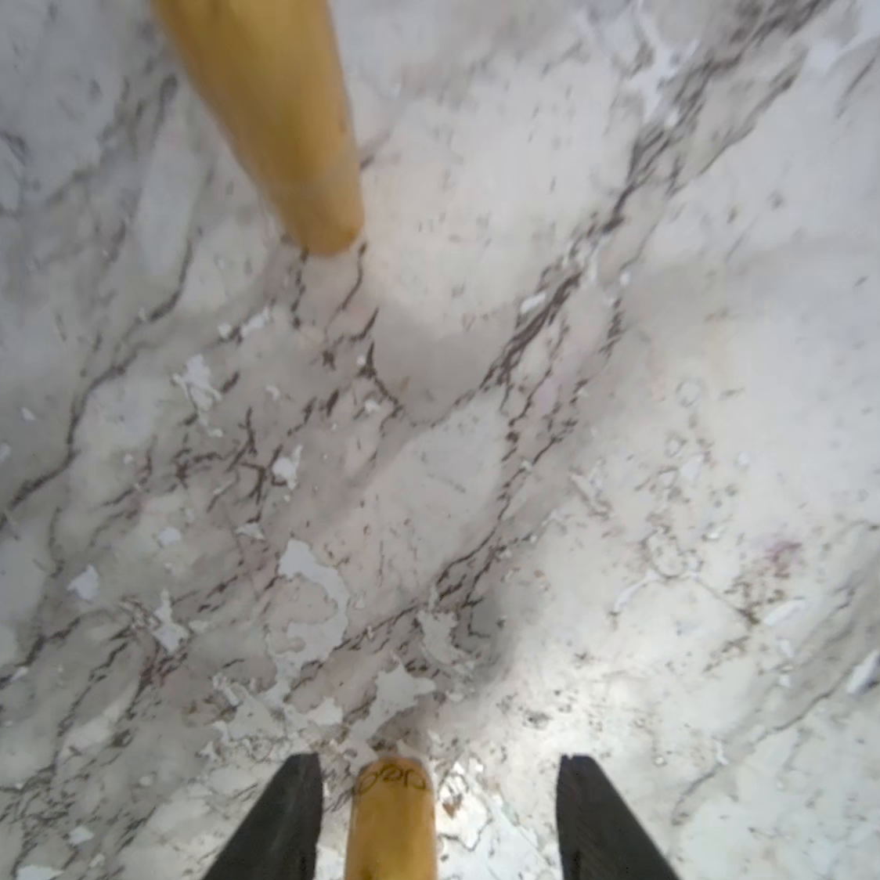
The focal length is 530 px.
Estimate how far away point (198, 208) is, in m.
0.110
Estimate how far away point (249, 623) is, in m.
0.118
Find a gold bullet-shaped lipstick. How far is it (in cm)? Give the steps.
Location: (391, 833)
Endpoints: (348, 847), (435, 847)
Size in pixels = 435 - 348 = 87 px
True size ≈ 1.7 cm
Distance = focal length × true size / size in pixels = 530 × 1.7 / 87 = 10.4 cm
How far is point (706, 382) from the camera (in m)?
0.120
